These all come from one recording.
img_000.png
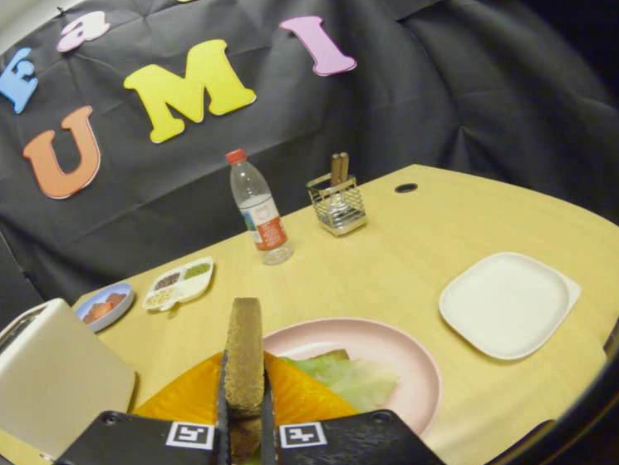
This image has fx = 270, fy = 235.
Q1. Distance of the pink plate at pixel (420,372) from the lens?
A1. About 17.2 cm.

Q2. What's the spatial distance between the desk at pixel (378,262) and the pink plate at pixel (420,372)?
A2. About 22.4 cm.

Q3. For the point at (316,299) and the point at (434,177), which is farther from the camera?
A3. The point at (434,177).

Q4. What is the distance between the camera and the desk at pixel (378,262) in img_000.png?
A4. About 38.2 cm.

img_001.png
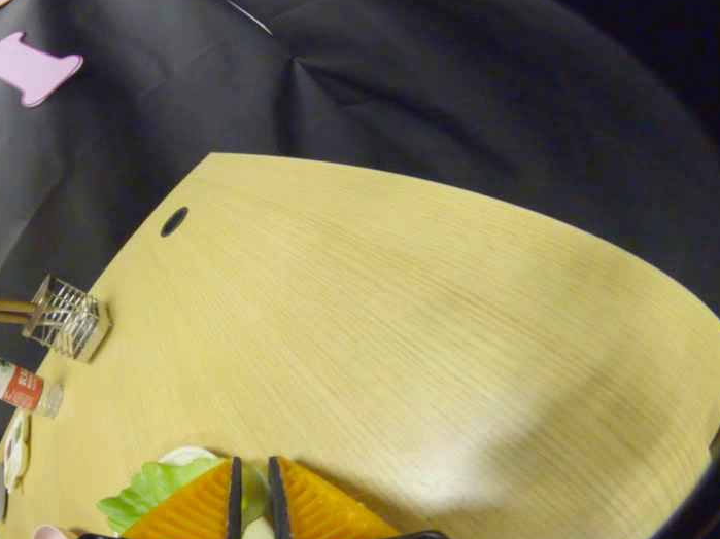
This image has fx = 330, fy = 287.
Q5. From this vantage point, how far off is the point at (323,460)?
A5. About 12.6 cm.

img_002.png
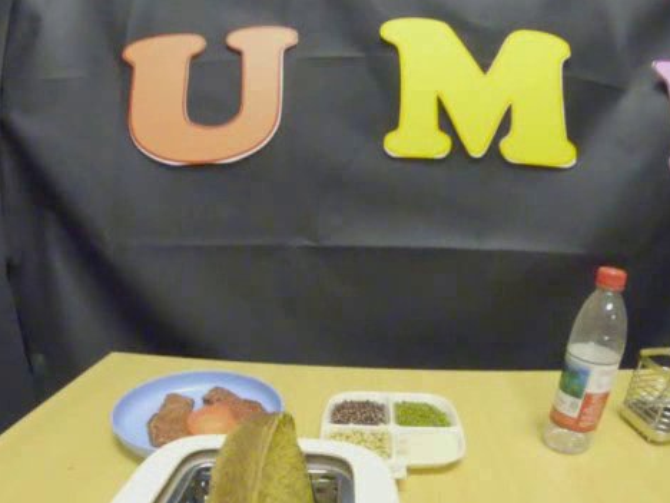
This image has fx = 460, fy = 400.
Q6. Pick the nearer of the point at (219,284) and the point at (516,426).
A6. The point at (516,426).

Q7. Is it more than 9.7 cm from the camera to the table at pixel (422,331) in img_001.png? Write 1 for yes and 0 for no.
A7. 1

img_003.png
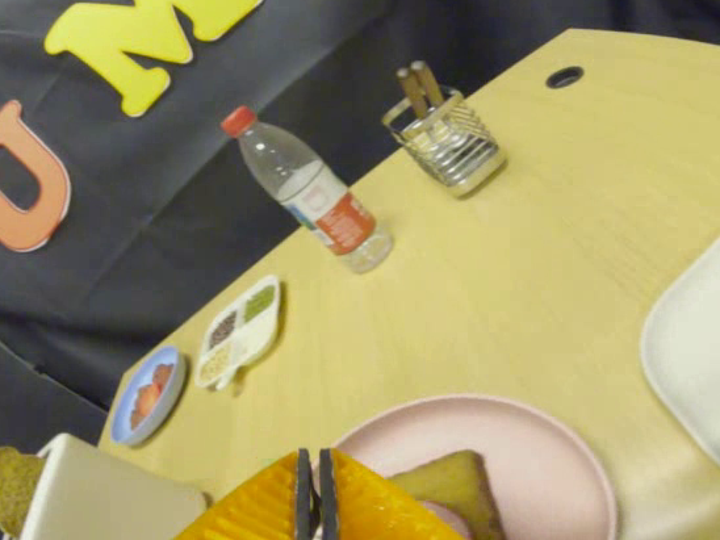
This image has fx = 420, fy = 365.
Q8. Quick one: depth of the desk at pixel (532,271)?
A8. About 30.5 cm.

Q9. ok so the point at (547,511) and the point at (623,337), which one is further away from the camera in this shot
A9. The point at (623,337).

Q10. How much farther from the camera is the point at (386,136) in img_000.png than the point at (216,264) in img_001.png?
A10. 57.1 cm.

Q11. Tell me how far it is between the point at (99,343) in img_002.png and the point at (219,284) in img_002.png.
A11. About 28.1 cm.

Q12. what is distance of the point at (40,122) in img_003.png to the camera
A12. About 61.0 cm.

